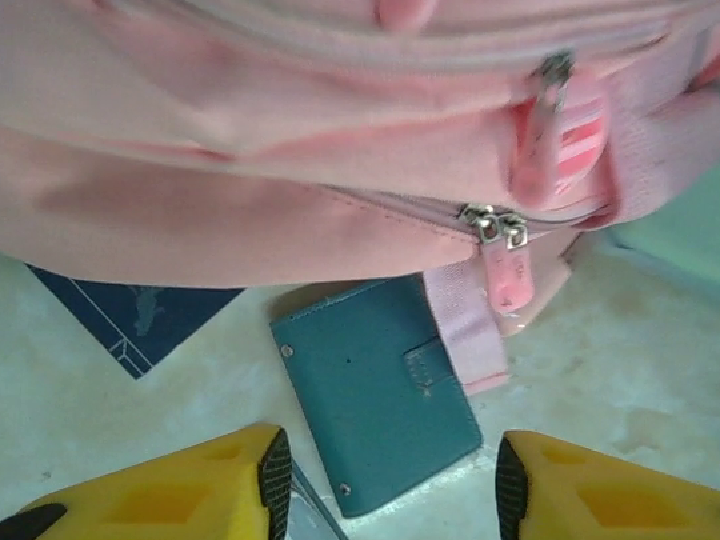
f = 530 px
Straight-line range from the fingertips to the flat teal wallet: 6.8 inches.
